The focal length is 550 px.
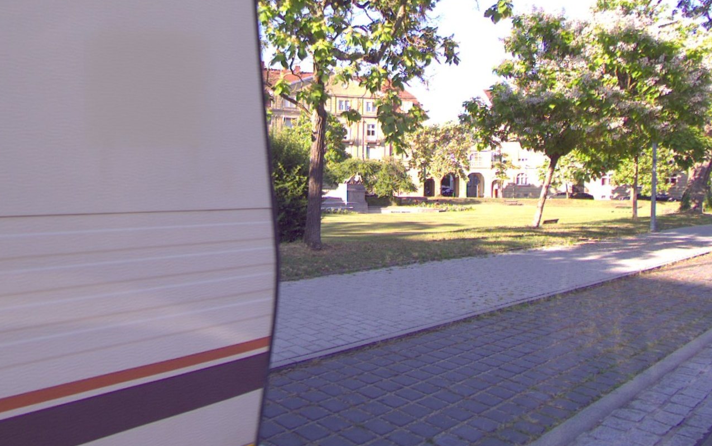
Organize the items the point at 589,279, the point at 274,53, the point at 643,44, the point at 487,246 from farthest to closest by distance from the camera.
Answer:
the point at 643,44
the point at 487,246
the point at 589,279
the point at 274,53

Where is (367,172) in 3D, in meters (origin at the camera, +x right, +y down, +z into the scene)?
(1.33, -6.18, 71.17)

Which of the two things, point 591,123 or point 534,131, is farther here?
point 534,131

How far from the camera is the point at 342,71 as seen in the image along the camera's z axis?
8.38m

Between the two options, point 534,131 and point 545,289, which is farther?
point 534,131

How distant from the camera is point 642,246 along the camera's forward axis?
14.5m

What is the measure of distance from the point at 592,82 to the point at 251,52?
13621 millimetres

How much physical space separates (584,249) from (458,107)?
247 inches

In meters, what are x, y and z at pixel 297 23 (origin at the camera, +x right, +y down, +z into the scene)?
(-0.16, -0.52, 1.46)

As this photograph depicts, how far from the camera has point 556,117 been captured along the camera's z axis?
622 inches

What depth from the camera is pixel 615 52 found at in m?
14.2

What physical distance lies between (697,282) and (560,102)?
6.11m

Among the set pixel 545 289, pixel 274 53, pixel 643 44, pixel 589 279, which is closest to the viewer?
pixel 274 53

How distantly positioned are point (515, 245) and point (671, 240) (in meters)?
5.93

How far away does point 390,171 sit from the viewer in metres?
73.2

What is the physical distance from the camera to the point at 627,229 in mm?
19066

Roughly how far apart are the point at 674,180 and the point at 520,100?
76.9m

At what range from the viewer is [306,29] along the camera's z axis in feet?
4.97

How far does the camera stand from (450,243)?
1232 centimetres

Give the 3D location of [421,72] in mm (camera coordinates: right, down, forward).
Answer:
(1391, -3112, 11996)

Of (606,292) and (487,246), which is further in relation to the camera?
(487,246)

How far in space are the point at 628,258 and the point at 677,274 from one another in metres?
1.52

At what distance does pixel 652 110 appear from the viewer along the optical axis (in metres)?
16.3
